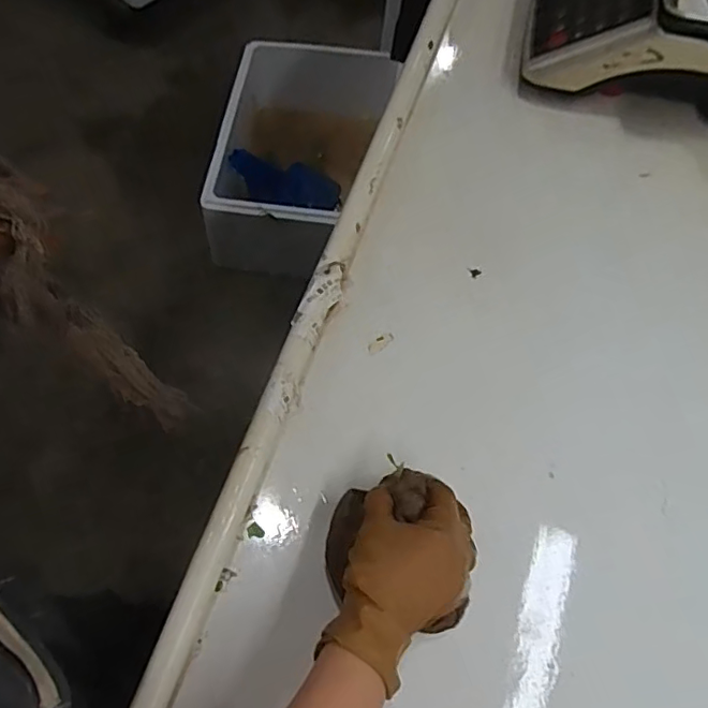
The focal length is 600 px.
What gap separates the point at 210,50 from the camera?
6.175 feet

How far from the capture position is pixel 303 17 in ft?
6.864

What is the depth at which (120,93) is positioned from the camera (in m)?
1.981

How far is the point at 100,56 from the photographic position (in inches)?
76.06

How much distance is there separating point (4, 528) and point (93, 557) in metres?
0.211

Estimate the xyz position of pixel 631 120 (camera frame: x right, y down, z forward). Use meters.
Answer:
(0.291, -0.247, 0.721)

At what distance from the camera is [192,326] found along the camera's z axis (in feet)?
4.951

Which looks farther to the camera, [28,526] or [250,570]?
[28,526]

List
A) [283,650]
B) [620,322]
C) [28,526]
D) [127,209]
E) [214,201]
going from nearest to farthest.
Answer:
[283,650], [620,322], [28,526], [214,201], [127,209]

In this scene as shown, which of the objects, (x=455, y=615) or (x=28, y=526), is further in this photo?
(x=28, y=526)

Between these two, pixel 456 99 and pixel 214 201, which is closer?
pixel 456 99

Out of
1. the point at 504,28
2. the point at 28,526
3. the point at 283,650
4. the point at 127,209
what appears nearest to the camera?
the point at 283,650

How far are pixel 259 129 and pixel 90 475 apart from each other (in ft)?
3.425

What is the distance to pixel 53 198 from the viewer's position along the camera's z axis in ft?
5.312

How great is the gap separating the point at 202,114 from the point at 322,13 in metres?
0.619

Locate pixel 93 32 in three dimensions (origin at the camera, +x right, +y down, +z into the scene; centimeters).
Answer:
(-83.5, -101.6, 188.7)

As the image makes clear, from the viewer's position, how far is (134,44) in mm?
1833

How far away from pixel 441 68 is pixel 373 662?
62.2 centimetres

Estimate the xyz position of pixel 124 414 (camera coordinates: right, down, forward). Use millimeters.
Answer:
(-543, 144, 1343)

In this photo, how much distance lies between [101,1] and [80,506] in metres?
1.504

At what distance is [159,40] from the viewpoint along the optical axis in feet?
5.982

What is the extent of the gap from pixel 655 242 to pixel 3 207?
61.2cm

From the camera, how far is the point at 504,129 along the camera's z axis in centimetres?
69.7
